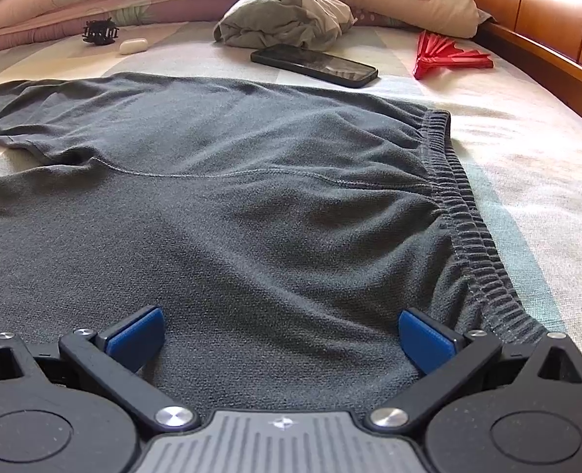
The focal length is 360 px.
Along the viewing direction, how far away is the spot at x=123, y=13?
It's roughly 69.4 cm from the lens.

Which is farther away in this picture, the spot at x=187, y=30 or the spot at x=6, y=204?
The spot at x=187, y=30 is the more distant one.

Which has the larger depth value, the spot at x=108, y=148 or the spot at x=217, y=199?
The spot at x=108, y=148, it's more distant.

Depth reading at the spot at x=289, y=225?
About 18.3 cm from the camera.

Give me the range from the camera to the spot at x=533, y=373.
It's about 6.3 cm away.

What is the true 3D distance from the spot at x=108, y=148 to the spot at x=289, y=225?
I'd say 14.9 cm.

